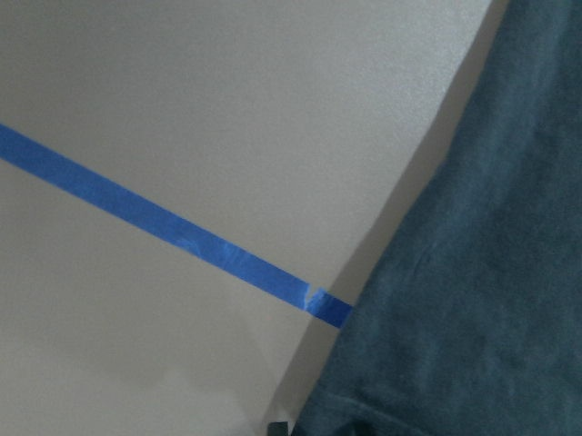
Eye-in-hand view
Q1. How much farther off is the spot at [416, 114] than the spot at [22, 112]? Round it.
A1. About 3 cm.

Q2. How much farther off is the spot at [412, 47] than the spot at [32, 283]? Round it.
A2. About 3 cm.

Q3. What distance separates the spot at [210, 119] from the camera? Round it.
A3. About 15 cm.

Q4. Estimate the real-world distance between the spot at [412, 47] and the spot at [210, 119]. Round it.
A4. About 8 cm.

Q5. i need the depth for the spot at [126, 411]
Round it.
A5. About 15 cm.

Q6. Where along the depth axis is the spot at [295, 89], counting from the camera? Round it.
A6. About 16 cm.

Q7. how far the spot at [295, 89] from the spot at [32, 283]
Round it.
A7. About 11 cm.

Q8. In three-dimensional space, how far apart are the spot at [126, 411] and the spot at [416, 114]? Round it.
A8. About 15 cm.

